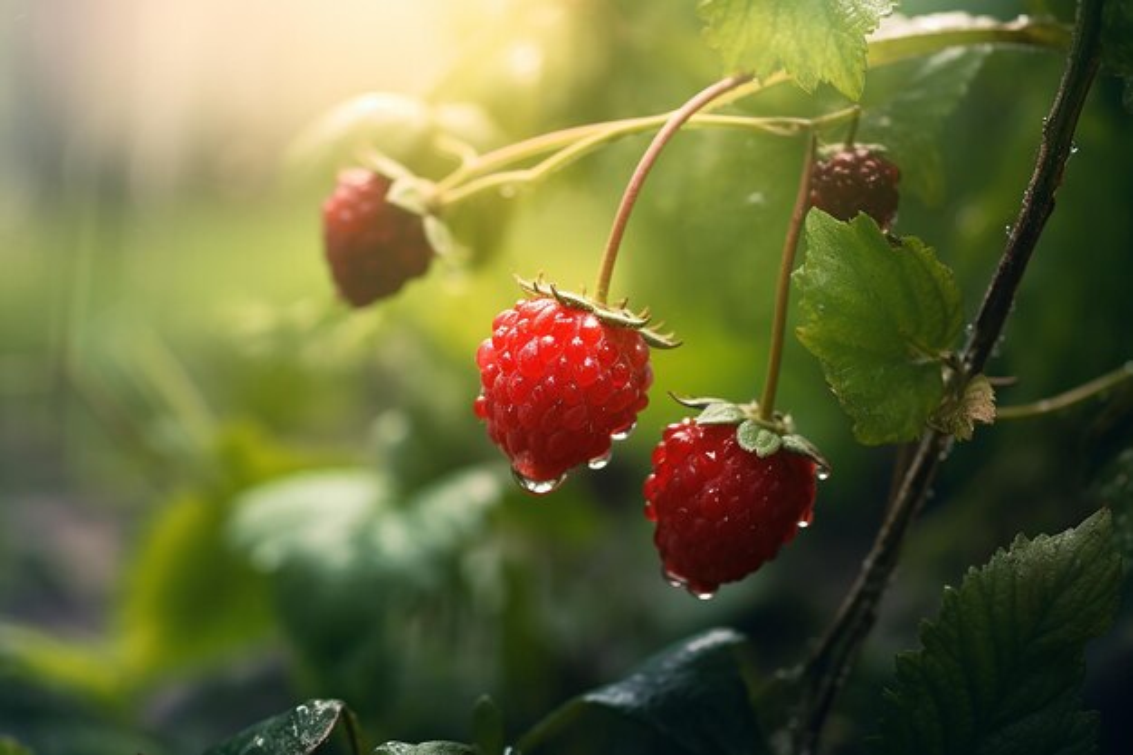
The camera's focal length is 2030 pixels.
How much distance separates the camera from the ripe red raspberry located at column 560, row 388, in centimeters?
22.9
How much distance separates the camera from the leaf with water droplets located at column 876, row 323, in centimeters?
21.9
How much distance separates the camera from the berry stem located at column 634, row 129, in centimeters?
24.2
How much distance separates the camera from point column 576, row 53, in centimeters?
36.2
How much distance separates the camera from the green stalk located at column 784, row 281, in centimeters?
22.8
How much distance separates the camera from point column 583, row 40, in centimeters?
36.3
